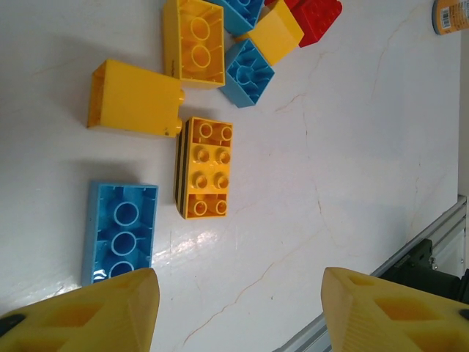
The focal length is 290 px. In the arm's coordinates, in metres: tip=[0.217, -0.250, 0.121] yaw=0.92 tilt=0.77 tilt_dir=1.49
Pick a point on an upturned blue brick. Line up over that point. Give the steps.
Upturned blue brick: pixel (121, 233)
Going straight down, the gripper lands at: (143, 232)
Offset right in the picture ≈ -0.012 m
Offset up in the picture ≈ 0.001 m
Picture right, in the arm's axes = (cos(yaw), sin(yaw)) = (cos(0.92), sin(0.92)) = (0.606, 0.796)
Picture up, in the arm's axes = (-sin(yaw), cos(yaw)) = (-0.796, 0.606)
Move = offset right * picture right + offset up * picture up = -0.012 * (0.606, 0.796) + 0.001 * (-0.796, 0.606) = (-0.008, -0.009) m
Goal = tip + move = (0.217, -0.250) + (-0.008, -0.009) = (0.209, -0.259) m
Distance to move = sqrt((-0.008)^2 + (-0.009)^2) = 0.012 m
Lined up before the move (within 0.02 m)? 0.012 < 0.02, so yes
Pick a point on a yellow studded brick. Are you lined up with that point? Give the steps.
Yellow studded brick: pixel (206, 169)
Going straight down, the gripper lands at: (143, 232)
Offset right in the picture ≈ 0.042 m
Offset up in the picture ≈ 0.034 m
Picture right, in the arm's axes = (cos(yaw), sin(yaw)) = (cos(0.92), sin(0.92)) = (0.606, 0.796)
Picture up, in the arm's axes = (-sin(yaw), cos(yaw)) = (-0.796, 0.606)
Move = offset right * picture right + offset up * picture up = 0.042 * (0.606, 0.796) + 0.034 * (-0.796, 0.606) = (-0.002, 0.054) m
Goal = tip + move = (0.217, -0.250) + (-0.002, 0.054) = (0.215, -0.196) m
Distance to move = sqrt((-0.002)^2 + 0.054^2) = 0.054 m
Lined up (within 0.02 m)? 0.054 >= 0.02, so no
